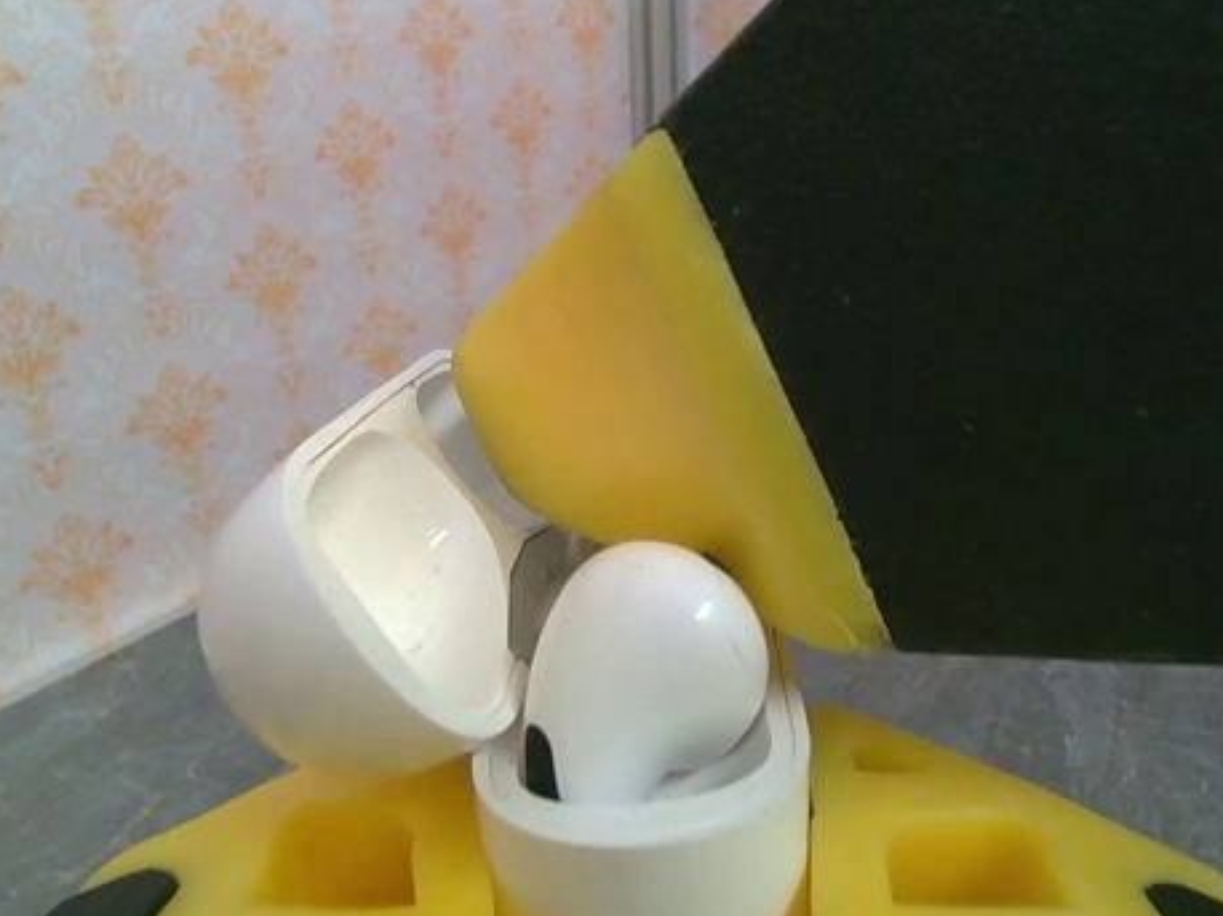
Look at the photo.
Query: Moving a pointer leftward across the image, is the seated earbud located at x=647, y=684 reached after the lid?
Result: No
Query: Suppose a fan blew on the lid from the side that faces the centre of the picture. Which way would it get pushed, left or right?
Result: Left
